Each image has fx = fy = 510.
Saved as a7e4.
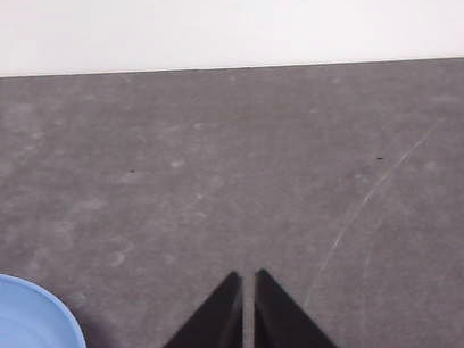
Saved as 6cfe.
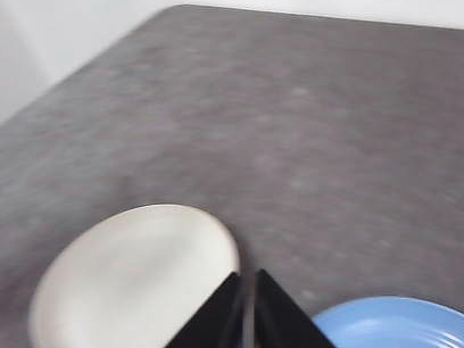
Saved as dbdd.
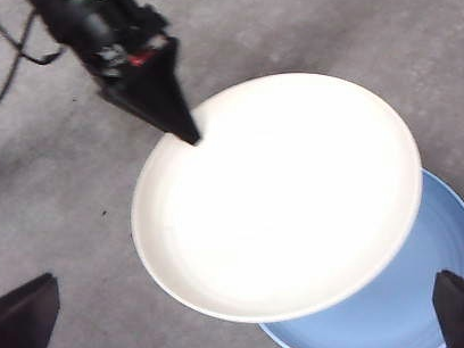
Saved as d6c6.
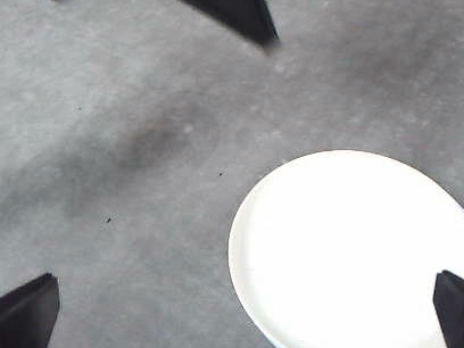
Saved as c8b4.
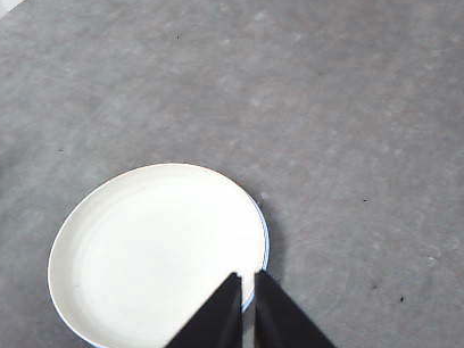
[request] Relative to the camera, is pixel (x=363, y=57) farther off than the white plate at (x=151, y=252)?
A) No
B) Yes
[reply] B) Yes
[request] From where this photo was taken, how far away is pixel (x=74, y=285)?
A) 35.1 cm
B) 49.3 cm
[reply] B) 49.3 cm
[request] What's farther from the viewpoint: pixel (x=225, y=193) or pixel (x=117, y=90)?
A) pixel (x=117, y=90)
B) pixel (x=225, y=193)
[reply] A) pixel (x=117, y=90)
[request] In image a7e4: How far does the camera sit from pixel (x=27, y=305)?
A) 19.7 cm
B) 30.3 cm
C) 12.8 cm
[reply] B) 30.3 cm
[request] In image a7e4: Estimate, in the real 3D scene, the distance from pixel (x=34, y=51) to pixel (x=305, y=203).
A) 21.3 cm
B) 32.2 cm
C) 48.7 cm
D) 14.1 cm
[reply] C) 48.7 cm
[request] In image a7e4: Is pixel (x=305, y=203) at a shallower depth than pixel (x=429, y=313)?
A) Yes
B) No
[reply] B) No
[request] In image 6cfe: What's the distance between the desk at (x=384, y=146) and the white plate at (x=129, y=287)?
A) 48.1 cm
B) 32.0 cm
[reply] B) 32.0 cm
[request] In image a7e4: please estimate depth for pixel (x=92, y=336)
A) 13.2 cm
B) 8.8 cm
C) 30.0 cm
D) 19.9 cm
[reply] C) 30.0 cm
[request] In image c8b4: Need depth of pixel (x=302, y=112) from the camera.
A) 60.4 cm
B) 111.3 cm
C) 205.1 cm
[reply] A) 60.4 cm
